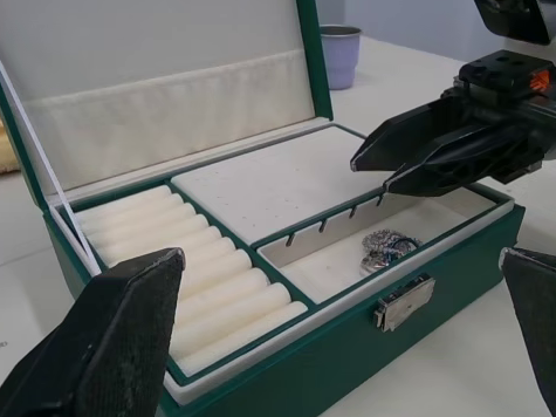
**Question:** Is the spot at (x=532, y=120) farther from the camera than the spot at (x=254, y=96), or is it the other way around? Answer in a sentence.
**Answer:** Checking the spot at (x=532, y=120) against the spot at (x=254, y=96), the farther from the camera turns out to be the spot at (x=254, y=96).

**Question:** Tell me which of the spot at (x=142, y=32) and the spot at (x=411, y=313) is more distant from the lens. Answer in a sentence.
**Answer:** Measured from the camera, the farther of the spot at (x=142, y=32) and the spot at (x=411, y=313) is the spot at (x=142, y=32).

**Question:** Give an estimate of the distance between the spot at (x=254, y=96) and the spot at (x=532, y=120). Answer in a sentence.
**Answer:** The distance separating the spot at (x=254, y=96) and the spot at (x=532, y=120) is roughly 8.0 inches.

